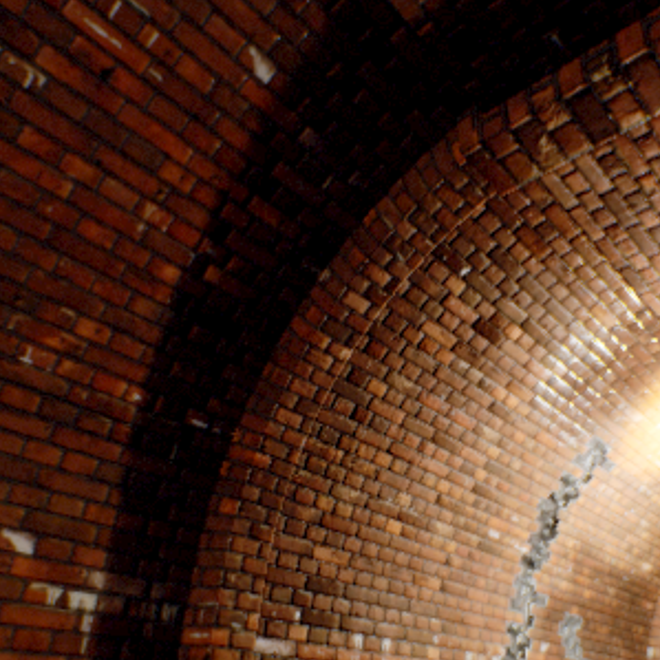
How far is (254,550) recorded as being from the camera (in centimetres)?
343

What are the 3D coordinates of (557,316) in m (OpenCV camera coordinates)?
(1.45, -0.07, 4.42)

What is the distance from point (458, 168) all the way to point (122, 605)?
247 cm

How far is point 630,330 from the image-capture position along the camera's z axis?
4.66 metres

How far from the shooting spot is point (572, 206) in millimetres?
3641

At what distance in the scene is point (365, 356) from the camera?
4017 mm

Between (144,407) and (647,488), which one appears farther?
(647,488)

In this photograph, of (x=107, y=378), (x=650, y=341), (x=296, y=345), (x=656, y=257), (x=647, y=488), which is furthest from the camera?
(x=647, y=488)

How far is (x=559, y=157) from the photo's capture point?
3203 millimetres

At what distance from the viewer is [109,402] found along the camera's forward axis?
3.26 m

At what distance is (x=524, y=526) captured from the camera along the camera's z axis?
209 inches

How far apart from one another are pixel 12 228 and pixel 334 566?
2392 millimetres

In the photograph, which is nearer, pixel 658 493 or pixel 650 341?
pixel 650 341

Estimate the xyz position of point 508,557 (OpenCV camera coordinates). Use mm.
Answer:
(1402, 1787, 5221)

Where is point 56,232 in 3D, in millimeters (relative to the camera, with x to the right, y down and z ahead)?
(-1058, -349, 3050)

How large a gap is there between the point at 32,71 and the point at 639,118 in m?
2.32

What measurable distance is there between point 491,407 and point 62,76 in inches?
120

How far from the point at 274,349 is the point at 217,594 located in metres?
1.24

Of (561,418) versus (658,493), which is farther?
(658,493)

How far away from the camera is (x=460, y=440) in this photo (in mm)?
4644

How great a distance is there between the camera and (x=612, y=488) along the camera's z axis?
5.86 meters

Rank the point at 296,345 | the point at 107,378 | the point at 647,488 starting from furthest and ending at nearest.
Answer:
the point at 647,488
the point at 296,345
the point at 107,378

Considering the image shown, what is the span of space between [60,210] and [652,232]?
9.38ft
